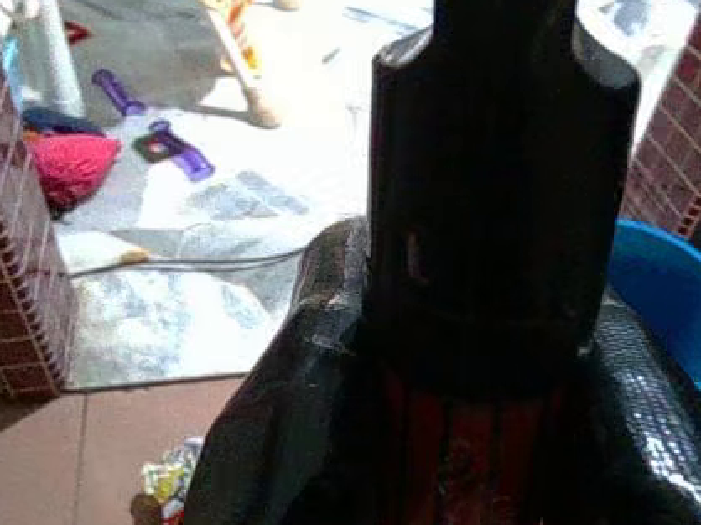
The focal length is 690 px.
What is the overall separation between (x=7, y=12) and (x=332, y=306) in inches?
38.00

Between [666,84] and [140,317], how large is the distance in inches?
32.93

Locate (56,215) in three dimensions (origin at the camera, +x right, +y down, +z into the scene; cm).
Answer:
(-47.1, -7.6, 113.8)

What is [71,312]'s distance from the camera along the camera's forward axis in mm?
984

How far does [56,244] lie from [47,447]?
0.856 ft

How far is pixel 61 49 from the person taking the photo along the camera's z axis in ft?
4.007

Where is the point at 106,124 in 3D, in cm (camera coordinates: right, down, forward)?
(-45.4, -25.8, 131.5)

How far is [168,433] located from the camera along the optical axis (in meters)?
0.895

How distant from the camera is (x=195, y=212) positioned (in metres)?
1.175

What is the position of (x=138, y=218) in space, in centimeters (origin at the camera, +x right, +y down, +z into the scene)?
(-34.5, -7.2, 115.0)

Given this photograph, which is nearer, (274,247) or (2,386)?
(2,386)

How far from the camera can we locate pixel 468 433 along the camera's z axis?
67mm

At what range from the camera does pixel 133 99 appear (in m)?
1.383

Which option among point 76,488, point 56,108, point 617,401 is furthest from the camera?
point 56,108

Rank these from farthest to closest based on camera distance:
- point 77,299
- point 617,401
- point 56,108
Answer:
1. point 56,108
2. point 77,299
3. point 617,401

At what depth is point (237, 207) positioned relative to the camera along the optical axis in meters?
1.193

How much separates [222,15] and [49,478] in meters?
0.843

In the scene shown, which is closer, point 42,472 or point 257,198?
point 42,472

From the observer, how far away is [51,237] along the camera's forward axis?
916mm

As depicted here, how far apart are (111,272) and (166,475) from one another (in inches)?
14.68

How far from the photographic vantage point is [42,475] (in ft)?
2.783

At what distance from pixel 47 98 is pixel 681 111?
1067 mm

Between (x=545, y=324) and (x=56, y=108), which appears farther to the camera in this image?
(x=56, y=108)
